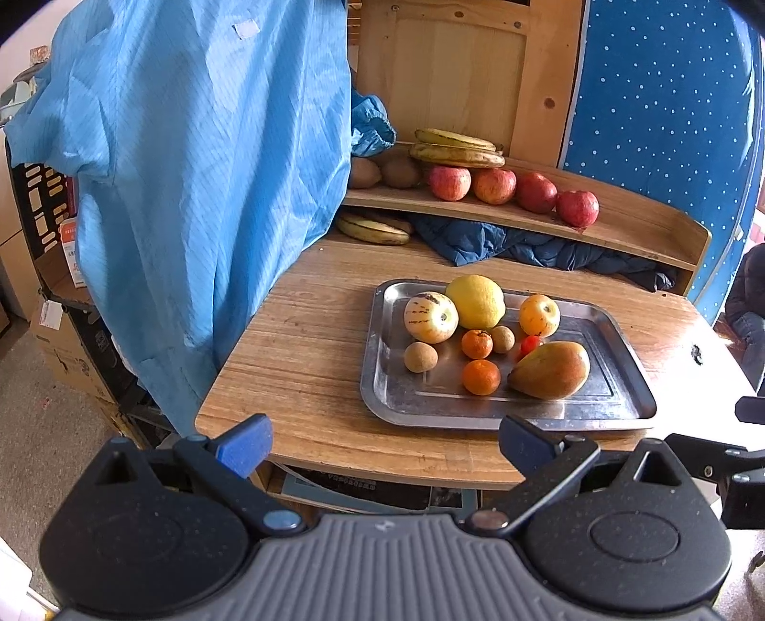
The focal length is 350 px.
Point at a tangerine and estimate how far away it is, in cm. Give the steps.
Position in the image: (481, 378)
Edge pixels: (461, 377), (500, 377)
Apparent size = 500 - 461 = 39 px
Real size: about 3.4 cm
Depth = focal length * real size / apparent size = 350 * 3.4 / 39 = 30.5 cm
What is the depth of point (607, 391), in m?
0.312
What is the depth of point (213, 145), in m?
0.263
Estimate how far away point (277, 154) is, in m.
0.345
